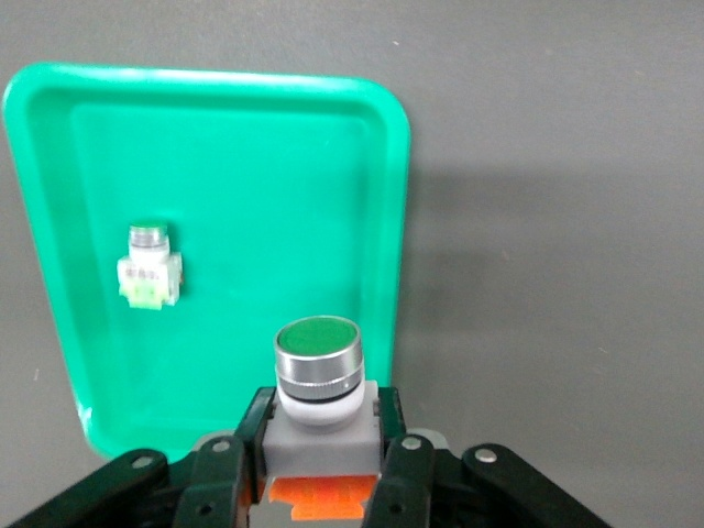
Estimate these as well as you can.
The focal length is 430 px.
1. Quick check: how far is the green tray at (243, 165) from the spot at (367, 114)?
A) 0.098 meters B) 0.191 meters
A) 0.098 meters
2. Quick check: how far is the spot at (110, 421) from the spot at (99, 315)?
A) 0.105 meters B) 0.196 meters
A) 0.105 meters
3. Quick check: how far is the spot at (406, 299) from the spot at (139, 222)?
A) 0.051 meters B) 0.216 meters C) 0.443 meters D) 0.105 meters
B) 0.216 meters
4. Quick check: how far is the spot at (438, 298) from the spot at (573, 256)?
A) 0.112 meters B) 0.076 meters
A) 0.112 meters
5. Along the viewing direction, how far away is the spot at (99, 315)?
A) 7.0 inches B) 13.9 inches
B) 13.9 inches
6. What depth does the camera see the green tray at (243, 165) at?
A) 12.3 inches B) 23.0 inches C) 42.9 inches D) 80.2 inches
A) 12.3 inches
